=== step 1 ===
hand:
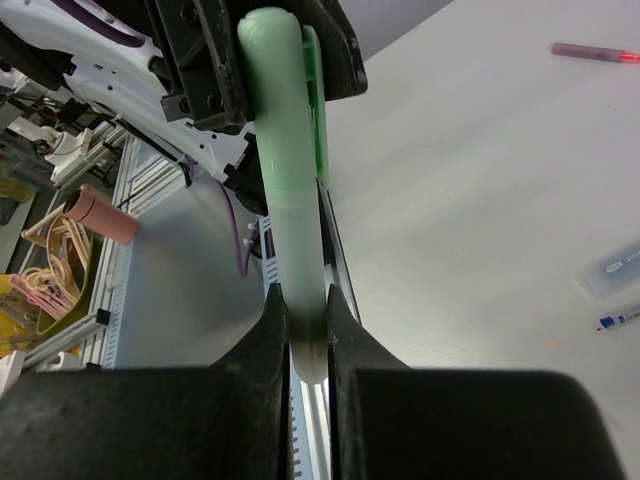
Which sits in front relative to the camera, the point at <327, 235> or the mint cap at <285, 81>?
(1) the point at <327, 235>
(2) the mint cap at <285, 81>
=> (2) the mint cap at <285, 81>
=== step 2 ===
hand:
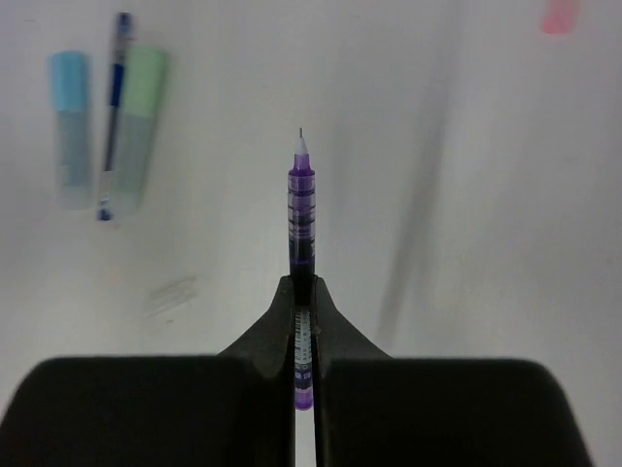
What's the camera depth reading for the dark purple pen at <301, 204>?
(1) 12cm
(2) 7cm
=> (1) 12cm
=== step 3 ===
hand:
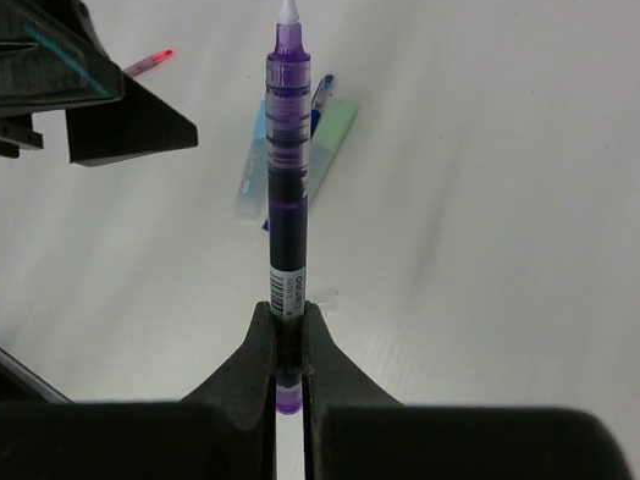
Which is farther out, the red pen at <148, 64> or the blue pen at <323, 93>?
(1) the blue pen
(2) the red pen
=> (2) the red pen
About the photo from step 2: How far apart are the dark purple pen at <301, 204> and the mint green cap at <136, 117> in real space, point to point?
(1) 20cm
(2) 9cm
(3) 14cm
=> (1) 20cm
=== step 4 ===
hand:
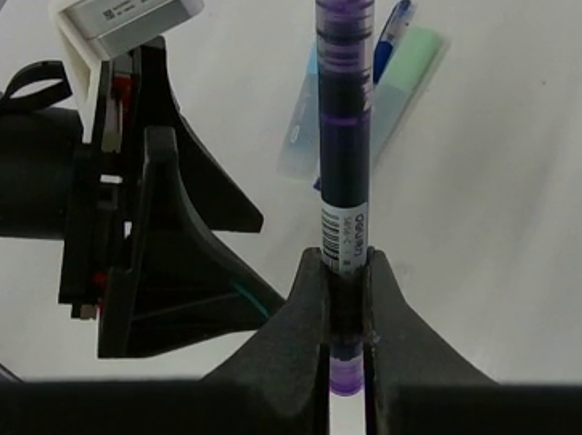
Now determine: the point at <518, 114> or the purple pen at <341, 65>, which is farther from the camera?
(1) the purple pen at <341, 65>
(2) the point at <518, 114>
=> (2) the point at <518, 114>
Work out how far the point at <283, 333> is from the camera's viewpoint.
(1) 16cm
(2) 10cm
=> (2) 10cm
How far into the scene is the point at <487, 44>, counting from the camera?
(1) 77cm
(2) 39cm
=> (2) 39cm
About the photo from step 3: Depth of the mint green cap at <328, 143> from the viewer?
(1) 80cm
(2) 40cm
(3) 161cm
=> (2) 40cm
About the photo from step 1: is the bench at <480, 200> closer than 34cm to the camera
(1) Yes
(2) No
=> (2) No
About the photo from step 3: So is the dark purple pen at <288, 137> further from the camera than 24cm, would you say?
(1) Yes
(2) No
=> (2) No
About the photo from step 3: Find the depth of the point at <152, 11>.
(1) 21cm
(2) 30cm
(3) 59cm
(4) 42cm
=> (3) 59cm
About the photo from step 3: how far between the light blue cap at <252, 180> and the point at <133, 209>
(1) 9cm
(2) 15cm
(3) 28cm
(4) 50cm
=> (2) 15cm
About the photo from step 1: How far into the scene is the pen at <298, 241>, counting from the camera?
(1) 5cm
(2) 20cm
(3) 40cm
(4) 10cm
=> (4) 10cm
